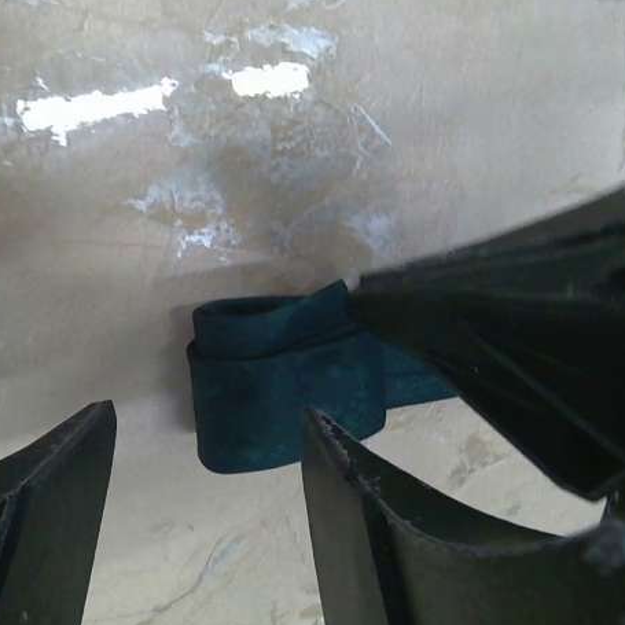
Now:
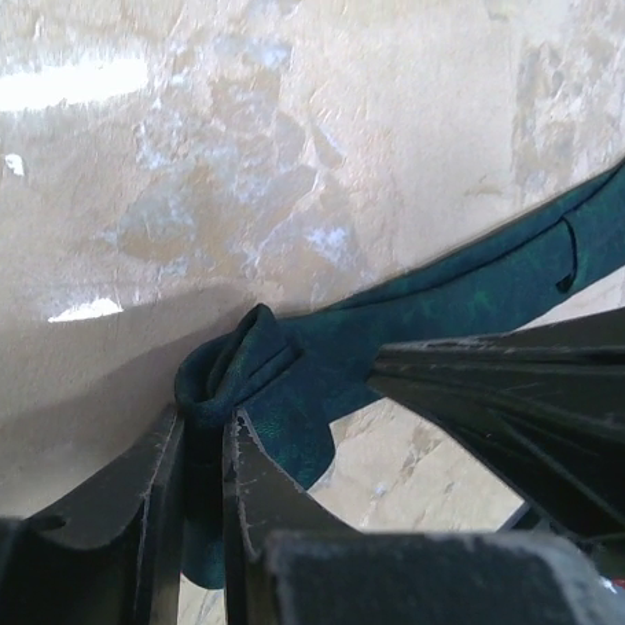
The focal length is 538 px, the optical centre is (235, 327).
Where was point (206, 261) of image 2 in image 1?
[233, 235]
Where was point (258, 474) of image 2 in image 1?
on the gripper
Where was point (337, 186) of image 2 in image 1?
[382, 173]
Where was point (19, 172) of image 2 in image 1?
[63, 144]
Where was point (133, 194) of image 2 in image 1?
[164, 168]
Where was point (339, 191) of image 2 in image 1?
[385, 179]
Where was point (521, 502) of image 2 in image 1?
hidden
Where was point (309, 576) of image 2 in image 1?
on the gripper
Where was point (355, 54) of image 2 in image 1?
[411, 42]
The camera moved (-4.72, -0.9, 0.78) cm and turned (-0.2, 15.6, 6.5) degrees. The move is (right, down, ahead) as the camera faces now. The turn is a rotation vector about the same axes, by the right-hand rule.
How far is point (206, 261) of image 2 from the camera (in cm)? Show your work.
Match in image 1: (233, 235)
Lens distortion: small
Without the rotation = (233, 235) rotated by (0.2, -15.6, -6.5) degrees = (72, 239)
Parallax in x = 72 − 206 = -134 px
Pixels from centre = 72 − 235 = -163 px
Depth = (focal length × move right − pixels from centre × move ahead) / parallax = (538 × (-4.72) − (-163) × 0.78) / (-134) = (-2539.36 − (-127.14)) / (-134) = -2412.22 / (-134) = 18.0 cm
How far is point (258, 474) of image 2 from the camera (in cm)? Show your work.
Match in image 1: it moves with the camera, so can't triangulate
Depth ≈ 9.4 cm
